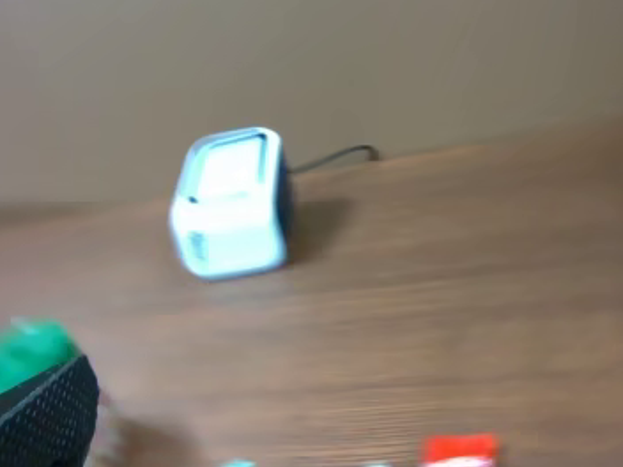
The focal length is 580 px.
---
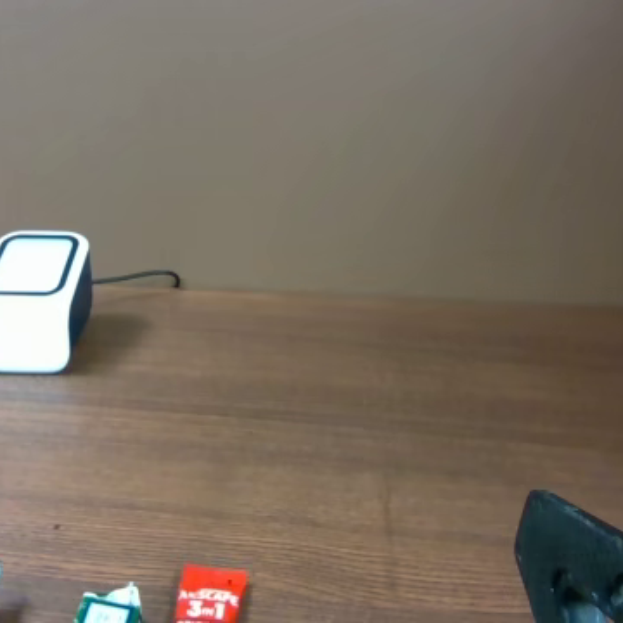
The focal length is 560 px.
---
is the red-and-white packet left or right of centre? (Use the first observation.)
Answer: right
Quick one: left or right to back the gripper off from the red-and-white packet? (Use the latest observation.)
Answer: right
